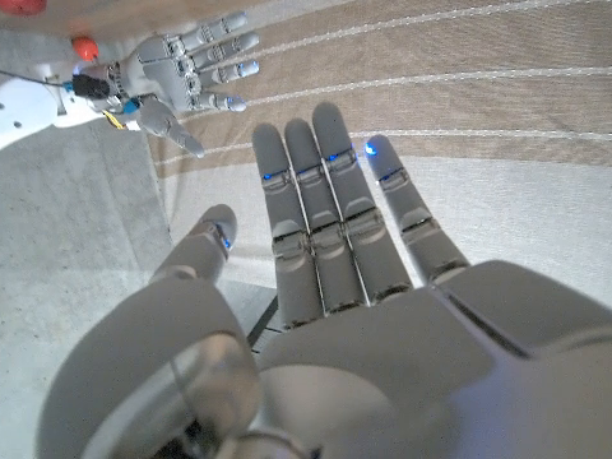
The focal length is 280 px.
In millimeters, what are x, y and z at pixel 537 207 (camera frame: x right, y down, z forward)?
(526, -46, 679)

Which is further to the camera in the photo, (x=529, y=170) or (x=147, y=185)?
(x=147, y=185)

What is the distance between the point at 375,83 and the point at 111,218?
0.947 meters

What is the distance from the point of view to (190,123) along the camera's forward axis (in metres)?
0.948

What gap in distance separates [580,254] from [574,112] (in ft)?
0.959

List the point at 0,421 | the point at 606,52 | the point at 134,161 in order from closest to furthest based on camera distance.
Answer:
the point at 606,52
the point at 0,421
the point at 134,161

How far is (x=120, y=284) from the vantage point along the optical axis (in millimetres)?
1014

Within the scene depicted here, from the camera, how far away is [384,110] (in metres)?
0.721

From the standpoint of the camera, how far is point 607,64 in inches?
22.26

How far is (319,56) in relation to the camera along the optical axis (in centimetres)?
73.0

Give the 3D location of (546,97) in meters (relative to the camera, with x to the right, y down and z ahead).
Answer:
(0.484, -0.245, 0.609)

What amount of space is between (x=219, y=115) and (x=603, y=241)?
1019mm

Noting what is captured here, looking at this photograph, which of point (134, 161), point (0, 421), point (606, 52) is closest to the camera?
point (606, 52)

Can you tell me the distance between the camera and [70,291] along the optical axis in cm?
86.1

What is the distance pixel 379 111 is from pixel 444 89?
0.143 meters

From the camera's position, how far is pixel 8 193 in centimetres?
71.4

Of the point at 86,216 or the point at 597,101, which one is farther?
the point at 86,216

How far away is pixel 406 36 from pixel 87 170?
991mm

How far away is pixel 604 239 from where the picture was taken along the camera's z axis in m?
0.656

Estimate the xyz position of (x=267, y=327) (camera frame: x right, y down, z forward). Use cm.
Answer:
(-27.3, 62.0, 192.9)

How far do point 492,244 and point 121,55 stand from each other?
4.012 feet

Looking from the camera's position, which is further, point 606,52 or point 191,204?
point 191,204

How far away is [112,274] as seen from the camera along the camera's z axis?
0.987 m
